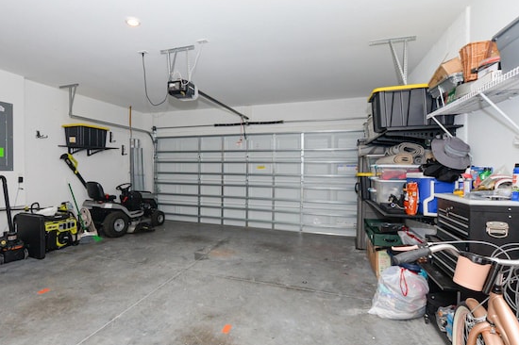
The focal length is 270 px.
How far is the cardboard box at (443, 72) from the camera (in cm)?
195.6
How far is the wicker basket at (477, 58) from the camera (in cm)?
168.7
